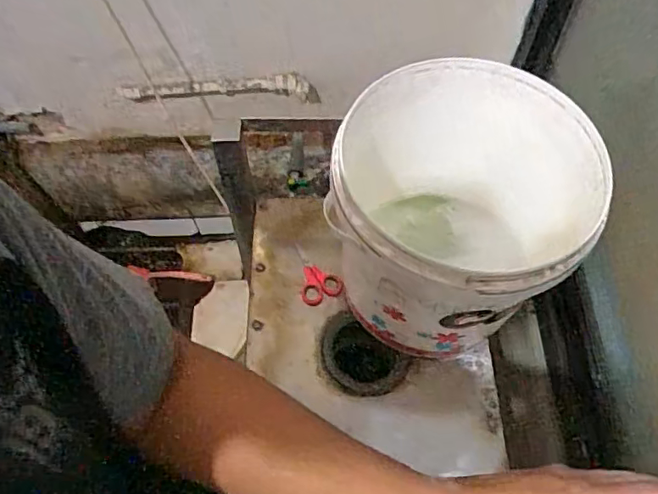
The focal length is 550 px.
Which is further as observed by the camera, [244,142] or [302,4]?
[244,142]

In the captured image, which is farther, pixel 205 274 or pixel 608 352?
pixel 205 274

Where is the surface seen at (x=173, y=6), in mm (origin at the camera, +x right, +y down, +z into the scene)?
(-294, -455, 1037)

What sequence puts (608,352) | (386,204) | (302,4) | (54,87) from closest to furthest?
1. (608,352)
2. (386,204)
3. (302,4)
4. (54,87)

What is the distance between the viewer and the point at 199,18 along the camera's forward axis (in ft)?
3.47

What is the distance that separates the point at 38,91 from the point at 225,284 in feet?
2.29

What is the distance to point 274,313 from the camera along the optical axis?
837mm

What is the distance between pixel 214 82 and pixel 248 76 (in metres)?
0.07

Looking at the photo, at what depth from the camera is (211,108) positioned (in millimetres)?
1207

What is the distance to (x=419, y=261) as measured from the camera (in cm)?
54.8

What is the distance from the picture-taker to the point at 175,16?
1.06m

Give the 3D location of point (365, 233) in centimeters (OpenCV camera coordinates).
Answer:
(3.8, -1.4, 56.7)

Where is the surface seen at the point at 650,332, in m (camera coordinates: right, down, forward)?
(0.441, 0.117, 0.741)

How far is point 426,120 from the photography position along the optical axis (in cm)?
75.5

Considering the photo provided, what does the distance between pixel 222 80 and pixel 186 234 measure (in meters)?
0.61

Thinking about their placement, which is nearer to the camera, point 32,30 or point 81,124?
point 32,30

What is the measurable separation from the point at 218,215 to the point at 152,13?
0.61 metres

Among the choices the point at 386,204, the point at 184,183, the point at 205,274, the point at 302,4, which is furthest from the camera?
the point at 205,274

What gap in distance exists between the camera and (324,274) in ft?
2.83

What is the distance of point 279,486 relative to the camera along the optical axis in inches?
14.60

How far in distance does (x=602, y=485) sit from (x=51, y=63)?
120.5 cm

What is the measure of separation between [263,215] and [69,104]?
2.036ft

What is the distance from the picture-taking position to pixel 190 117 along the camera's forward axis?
4.023ft
